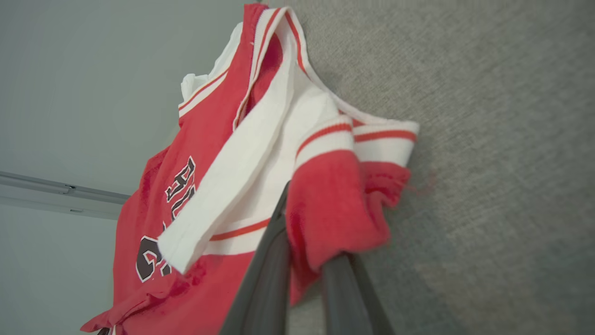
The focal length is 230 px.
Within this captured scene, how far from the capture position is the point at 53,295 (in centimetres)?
69.8

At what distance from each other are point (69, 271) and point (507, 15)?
1142 mm

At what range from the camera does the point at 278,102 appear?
0.409 ft

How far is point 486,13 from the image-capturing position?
83mm

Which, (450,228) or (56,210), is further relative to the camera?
(56,210)

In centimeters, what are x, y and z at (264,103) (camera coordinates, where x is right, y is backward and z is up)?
(-1.9, -13.0, 3.6)

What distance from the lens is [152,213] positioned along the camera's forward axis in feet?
0.829

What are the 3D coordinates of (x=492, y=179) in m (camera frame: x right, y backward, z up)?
(0.062, -0.072, -0.004)

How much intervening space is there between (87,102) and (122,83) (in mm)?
131

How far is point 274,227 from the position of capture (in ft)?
0.252

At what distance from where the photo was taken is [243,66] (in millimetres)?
187

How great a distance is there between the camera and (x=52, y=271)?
70.4 centimetres

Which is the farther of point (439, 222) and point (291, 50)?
point (291, 50)

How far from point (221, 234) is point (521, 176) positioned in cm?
14.2

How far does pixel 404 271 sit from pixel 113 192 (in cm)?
122.1

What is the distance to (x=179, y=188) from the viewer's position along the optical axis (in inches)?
8.76

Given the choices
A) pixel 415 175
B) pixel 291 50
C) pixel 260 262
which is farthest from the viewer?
pixel 291 50

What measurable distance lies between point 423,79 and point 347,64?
4.4 centimetres

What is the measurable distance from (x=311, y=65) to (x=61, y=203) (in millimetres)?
1124

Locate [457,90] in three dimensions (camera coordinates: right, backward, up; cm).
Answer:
(6.0, -8.4, 2.8)

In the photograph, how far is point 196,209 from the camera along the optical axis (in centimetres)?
13.3

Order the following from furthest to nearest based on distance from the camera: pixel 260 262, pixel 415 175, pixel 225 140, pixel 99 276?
pixel 99 276, pixel 225 140, pixel 415 175, pixel 260 262

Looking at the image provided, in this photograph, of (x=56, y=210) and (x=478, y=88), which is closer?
(x=478, y=88)
